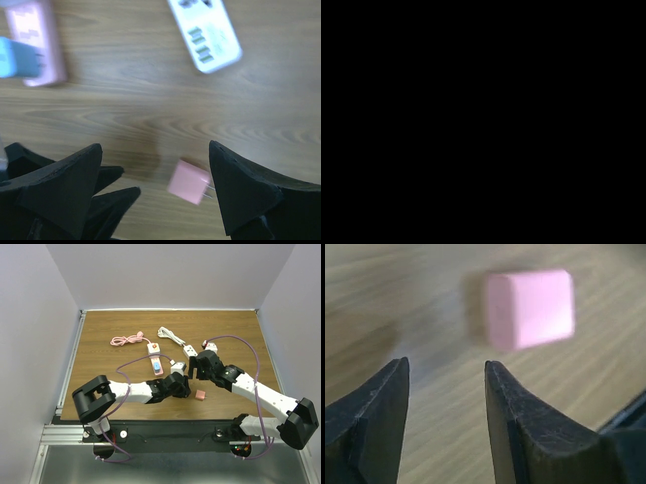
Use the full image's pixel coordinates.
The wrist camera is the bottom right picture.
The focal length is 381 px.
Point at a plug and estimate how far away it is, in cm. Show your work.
Position in the image: (529, 309)
Endpoints: (483, 313), (574, 307)
Size in the image = sqrt((574 - 483)^2 + (313 - 307)^2) = 91 px
True size: about 5.0 cm
Depth = focal length * true size / size in the image = 381 * 5.0 / 91 = 20.9 cm
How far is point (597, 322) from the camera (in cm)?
26.2
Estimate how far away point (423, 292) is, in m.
0.195
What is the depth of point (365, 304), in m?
0.181
